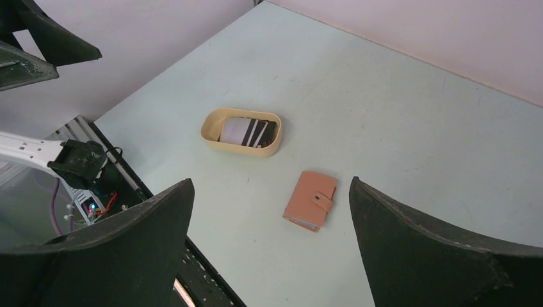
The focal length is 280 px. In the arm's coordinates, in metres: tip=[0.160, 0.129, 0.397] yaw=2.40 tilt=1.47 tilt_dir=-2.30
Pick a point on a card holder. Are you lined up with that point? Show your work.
Card holder: pixel (310, 204)
Going straight down, the gripper lands at: (309, 285)
Offset right in the image ~ 0.012 m
Offset up in the image ~ 0.139 m
Image right, in the arm's axes = (cos(yaw), sin(yaw)) = (cos(2.40), sin(2.40)) = (-0.737, 0.675)
Image up, in the arm's axes = (-sin(yaw), cos(yaw)) = (-0.675, -0.737)
Move = offset right * image right + offset up * image up = 0.012 * (-0.737, 0.675) + 0.139 * (-0.675, -0.737) = (-0.103, -0.094) m
Goal = tip + move = (0.160, 0.129) + (-0.103, -0.094) = (0.057, 0.035) m
Distance to move = sqrt((-0.103)**2 + (-0.094)**2) = 0.139 m
Lined up (within 0.02 m)? 0.139 >= 0.02, so no
